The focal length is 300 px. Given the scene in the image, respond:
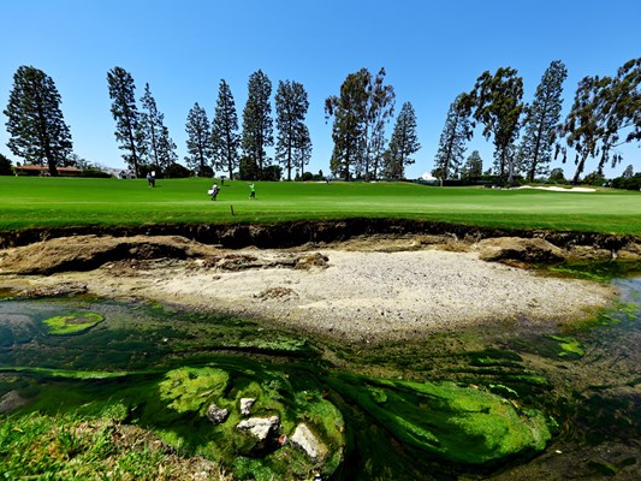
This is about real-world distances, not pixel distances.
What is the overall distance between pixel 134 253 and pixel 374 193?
30.0 meters

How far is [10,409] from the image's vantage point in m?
4.29

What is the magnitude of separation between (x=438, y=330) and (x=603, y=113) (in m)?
59.6

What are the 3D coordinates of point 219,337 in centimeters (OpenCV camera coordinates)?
(-222, 214, 663)

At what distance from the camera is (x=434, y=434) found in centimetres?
405

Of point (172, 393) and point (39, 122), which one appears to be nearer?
point (172, 393)

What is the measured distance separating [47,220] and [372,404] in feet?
49.0

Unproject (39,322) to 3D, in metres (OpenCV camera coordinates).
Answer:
(-6.59, 1.94, 7.25)

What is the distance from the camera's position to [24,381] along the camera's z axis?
16.2 feet

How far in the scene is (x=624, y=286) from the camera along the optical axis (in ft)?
31.9

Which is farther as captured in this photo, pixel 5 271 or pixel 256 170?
pixel 256 170

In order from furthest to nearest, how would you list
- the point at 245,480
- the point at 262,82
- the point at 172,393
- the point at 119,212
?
the point at 262,82
the point at 119,212
the point at 172,393
the point at 245,480

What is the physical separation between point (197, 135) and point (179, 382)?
7489 centimetres

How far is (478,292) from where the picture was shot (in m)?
8.85

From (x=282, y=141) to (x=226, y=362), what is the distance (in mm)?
64052

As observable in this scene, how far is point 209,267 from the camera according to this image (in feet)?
36.2

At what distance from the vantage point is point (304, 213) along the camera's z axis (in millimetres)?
15645

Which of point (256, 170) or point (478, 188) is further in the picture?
point (256, 170)

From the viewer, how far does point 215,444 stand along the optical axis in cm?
358

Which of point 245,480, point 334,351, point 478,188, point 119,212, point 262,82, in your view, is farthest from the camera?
point 262,82

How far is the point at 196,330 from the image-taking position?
696 cm

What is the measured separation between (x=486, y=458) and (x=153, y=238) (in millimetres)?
12431

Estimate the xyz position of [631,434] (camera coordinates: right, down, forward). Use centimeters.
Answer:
(429, 267, 388)
